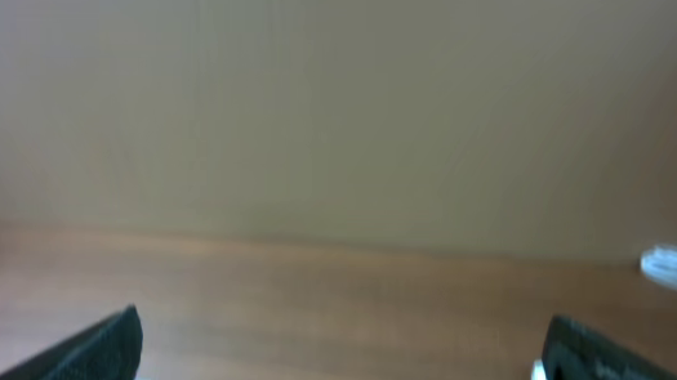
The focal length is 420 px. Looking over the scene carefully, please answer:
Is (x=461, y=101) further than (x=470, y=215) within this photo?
No

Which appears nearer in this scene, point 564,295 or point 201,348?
point 201,348

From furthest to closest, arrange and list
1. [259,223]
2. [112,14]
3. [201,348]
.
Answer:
[259,223] > [112,14] > [201,348]

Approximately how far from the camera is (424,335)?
53.4cm

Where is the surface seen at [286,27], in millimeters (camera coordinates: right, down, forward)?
(-67, -212, 539)

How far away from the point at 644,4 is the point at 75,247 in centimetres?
91.3

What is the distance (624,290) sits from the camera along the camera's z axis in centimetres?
57.6

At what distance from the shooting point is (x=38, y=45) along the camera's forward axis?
61.7 cm

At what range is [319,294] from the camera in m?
0.607

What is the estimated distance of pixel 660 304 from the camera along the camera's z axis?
55.2 centimetres

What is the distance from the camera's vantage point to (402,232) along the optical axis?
66.5 centimetres

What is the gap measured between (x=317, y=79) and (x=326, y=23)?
7.4cm

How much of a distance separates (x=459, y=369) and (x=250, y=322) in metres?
0.273

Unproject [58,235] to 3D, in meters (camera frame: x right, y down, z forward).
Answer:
(-0.525, 0.084, 0.785)

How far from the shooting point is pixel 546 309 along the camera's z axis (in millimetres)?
555

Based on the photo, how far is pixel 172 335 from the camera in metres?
0.557

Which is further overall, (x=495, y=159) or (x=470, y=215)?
(x=470, y=215)

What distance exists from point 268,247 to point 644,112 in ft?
1.874

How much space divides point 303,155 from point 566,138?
36.4 cm

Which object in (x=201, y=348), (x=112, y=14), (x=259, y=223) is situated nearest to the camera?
(x=201, y=348)

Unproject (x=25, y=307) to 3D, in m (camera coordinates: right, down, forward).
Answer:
(-0.463, 0.173, 0.621)

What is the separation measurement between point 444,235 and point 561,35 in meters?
0.320

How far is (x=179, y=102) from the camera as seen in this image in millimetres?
622
